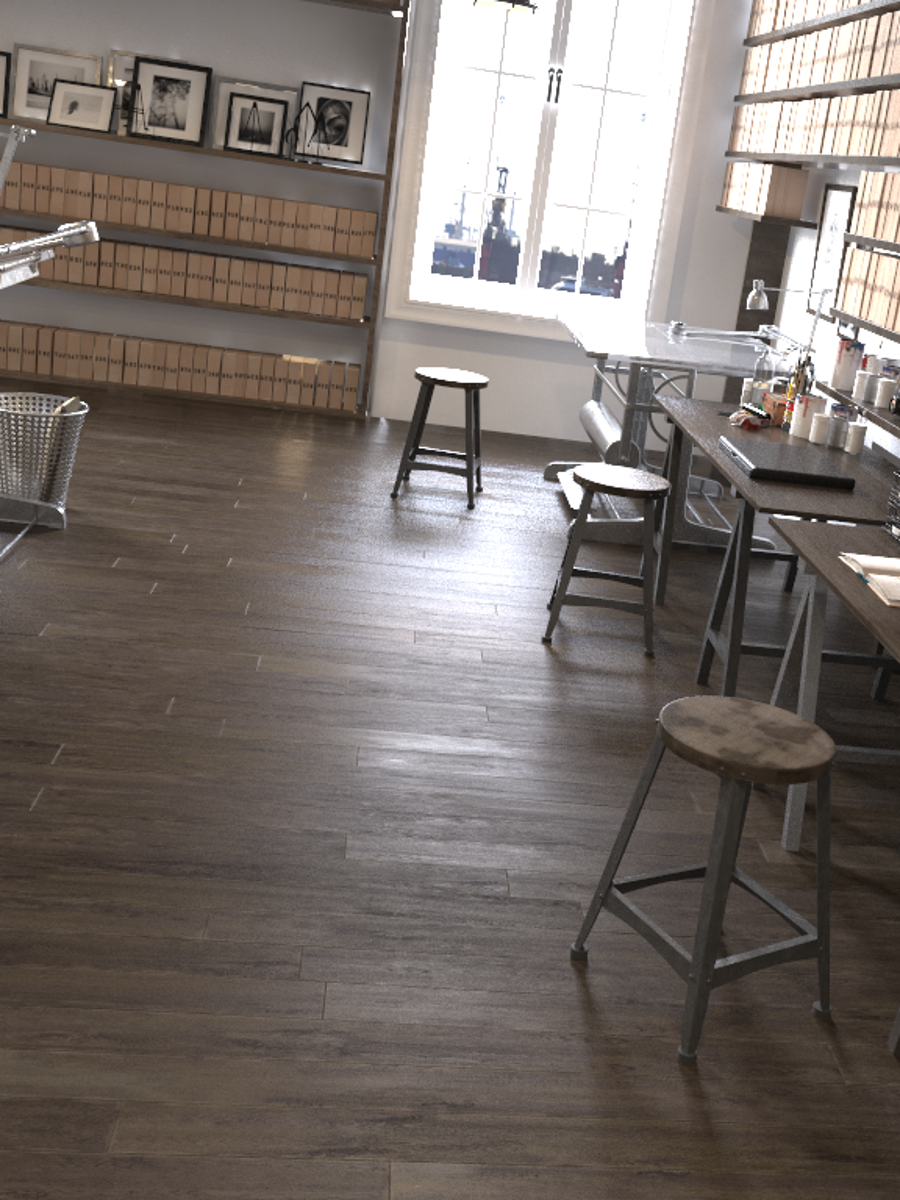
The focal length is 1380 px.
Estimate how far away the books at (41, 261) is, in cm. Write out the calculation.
Edges: (31, 230), (50, 279)
Physical size ≈ 26.2 cm
Apparent size = √((50 − 31)² + (279 − 230)²) = 53 px
Distance from the camera = focal length × physical size / apparent size = 1380 × 26.2 / 53 = 682.2 cm
